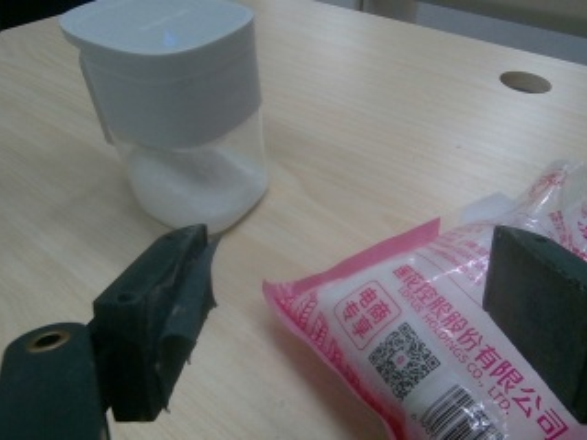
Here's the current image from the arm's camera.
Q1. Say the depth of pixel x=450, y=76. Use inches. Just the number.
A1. 16.0

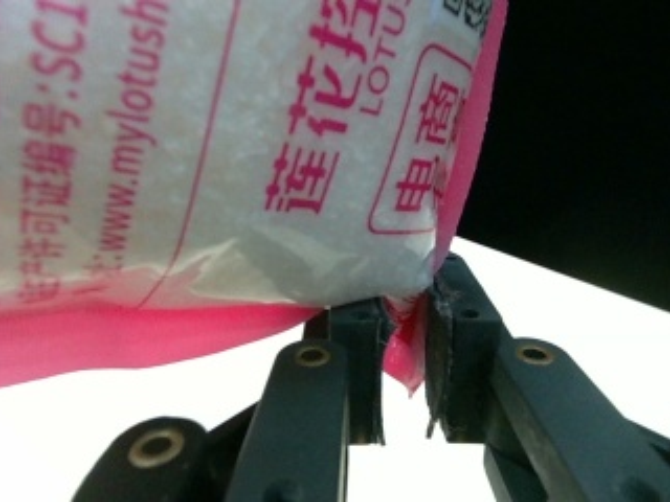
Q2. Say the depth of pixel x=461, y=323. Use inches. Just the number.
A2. 2.9

